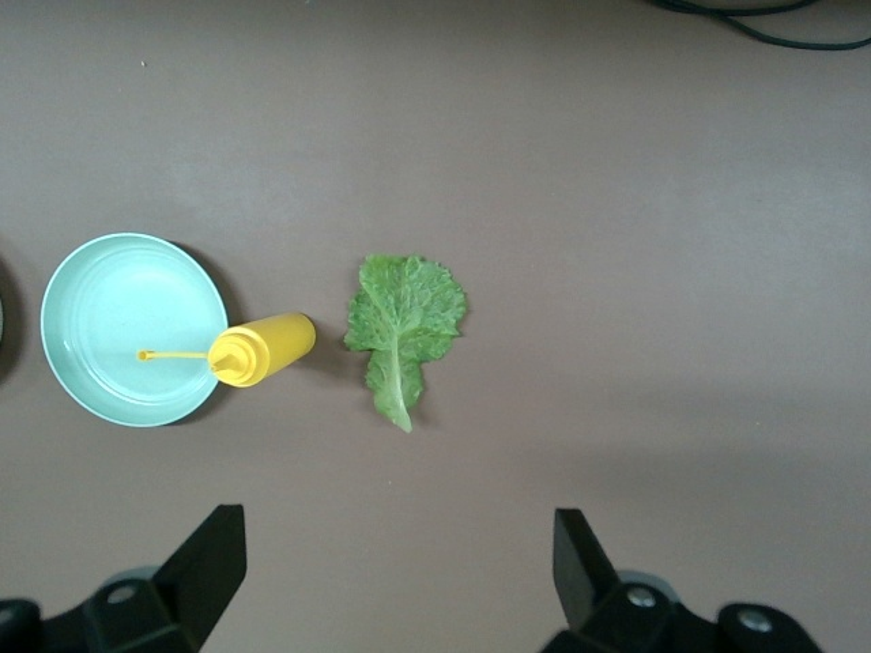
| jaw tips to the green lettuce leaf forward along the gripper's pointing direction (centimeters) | 36 |
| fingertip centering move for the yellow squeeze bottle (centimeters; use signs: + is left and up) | (+13, +1) |
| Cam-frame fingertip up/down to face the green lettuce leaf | up |
